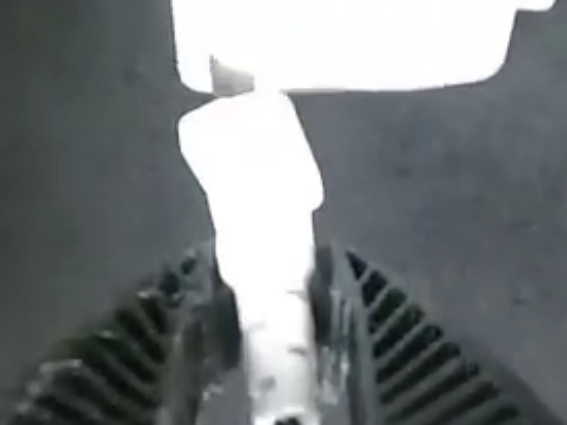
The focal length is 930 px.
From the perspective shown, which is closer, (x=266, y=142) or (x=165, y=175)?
(x=266, y=142)

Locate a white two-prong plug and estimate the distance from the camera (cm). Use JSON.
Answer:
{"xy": [253, 194], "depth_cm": 11.7}

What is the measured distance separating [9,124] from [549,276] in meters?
0.113

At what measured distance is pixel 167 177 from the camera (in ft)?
0.598

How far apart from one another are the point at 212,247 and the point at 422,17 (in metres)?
0.044

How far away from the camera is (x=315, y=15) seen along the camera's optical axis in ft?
0.420

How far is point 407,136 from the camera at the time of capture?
0.172 meters

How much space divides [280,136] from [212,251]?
0.023 m

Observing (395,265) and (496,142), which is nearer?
(496,142)

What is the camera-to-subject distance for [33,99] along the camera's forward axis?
170 mm

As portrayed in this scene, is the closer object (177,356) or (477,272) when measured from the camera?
(177,356)

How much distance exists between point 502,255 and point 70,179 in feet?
0.291

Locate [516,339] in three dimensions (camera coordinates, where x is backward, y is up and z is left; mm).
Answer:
(-213, -29, -53)

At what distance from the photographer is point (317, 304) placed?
12.9 centimetres

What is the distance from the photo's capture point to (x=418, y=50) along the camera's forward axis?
0.434 ft

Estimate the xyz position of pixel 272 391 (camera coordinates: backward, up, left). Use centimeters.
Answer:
(-12.6, -2.4, 0.1)

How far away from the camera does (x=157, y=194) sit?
186 millimetres

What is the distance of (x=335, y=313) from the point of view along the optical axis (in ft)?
0.402
